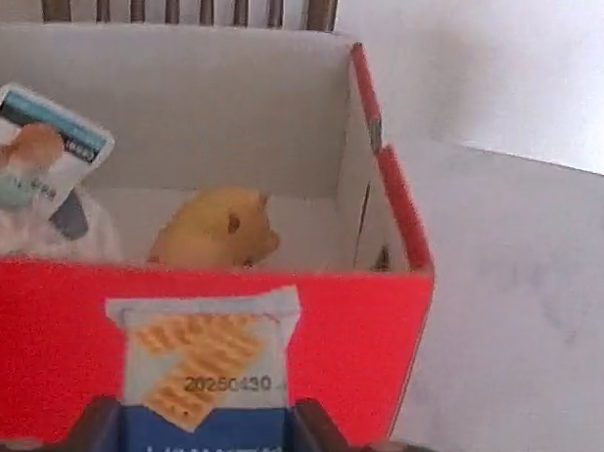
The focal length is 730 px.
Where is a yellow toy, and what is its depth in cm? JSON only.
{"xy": [216, 230], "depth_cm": 35.6}
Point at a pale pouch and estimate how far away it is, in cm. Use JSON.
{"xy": [6, 223], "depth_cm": 31.1}
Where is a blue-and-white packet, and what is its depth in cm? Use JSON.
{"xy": [50, 140], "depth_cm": 38.4}
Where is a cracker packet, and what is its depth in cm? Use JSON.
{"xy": [204, 443], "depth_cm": 14.2}
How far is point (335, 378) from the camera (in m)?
0.263
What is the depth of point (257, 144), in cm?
43.9
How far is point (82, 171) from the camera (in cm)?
37.9
